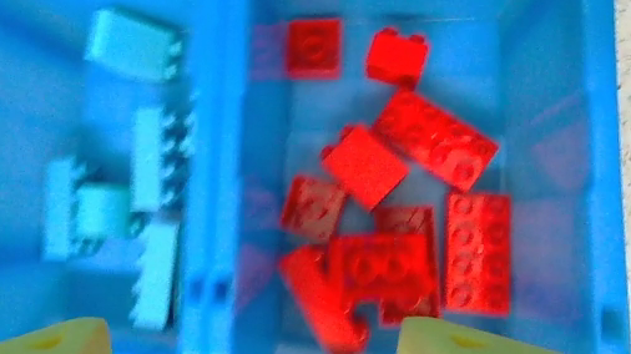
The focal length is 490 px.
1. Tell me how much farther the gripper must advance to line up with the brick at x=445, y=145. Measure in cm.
17.8 centimetres
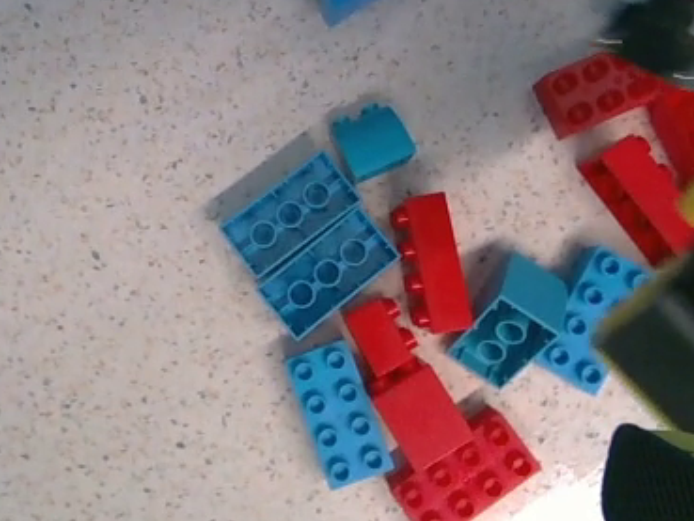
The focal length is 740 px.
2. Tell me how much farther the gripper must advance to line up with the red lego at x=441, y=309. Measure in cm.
20.8 centimetres
